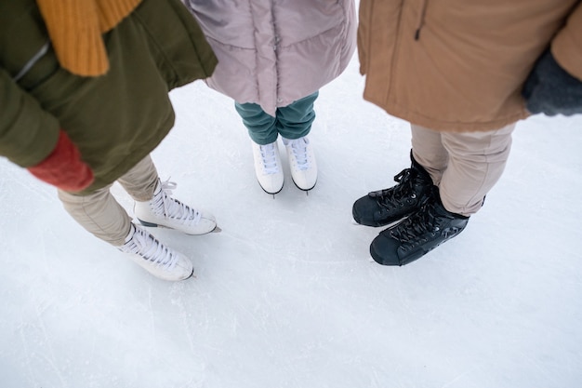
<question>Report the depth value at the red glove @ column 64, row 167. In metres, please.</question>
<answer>Maybe 0.97 meters.</answer>
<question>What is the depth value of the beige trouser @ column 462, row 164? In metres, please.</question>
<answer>1.31 meters or so.</answer>
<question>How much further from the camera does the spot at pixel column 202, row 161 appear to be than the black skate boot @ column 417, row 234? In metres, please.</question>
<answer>by 0.33 meters</answer>
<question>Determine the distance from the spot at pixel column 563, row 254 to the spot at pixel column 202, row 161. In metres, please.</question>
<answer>My estimate is 1.29 meters.</answer>
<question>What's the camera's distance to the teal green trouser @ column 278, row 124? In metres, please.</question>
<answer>It's roughly 1.72 meters from the lens.</answer>
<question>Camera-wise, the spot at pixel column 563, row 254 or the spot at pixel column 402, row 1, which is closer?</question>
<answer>Looks like the spot at pixel column 402, row 1.</answer>
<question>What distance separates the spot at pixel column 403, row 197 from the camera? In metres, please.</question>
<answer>1.65 meters from the camera.</answer>
